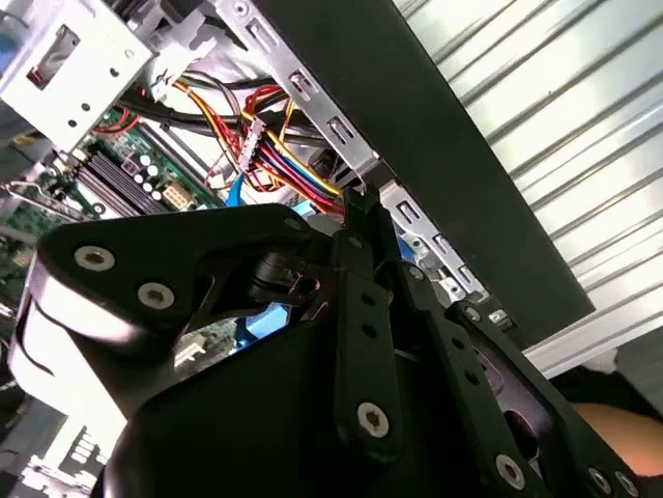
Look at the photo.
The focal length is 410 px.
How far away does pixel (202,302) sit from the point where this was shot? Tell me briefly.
Roughly 3.7 inches from the viewpoint.
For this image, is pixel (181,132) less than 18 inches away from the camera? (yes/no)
yes
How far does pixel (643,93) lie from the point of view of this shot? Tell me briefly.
12.4 inches, roughly.
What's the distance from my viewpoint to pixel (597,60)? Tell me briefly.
Depth: 12.0 inches.
